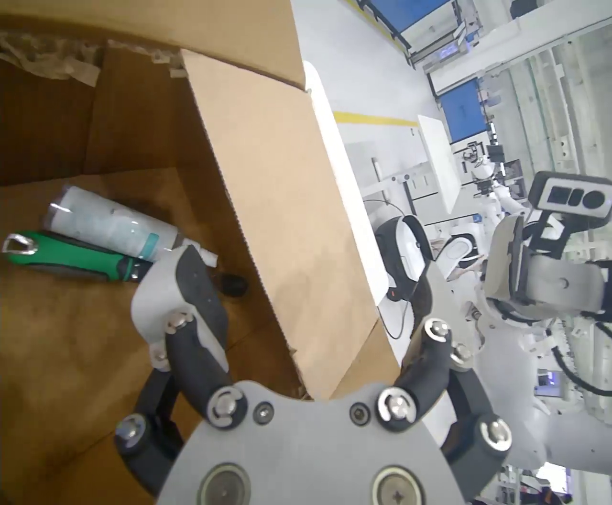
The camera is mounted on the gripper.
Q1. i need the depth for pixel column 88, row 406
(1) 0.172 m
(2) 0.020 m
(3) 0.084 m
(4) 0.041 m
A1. 1

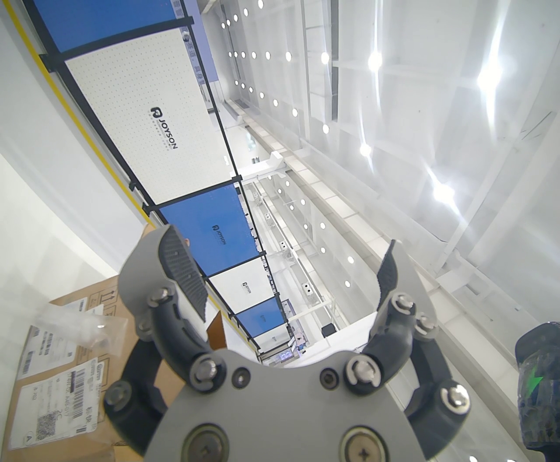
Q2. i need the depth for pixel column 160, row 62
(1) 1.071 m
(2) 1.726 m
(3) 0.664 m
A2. 2

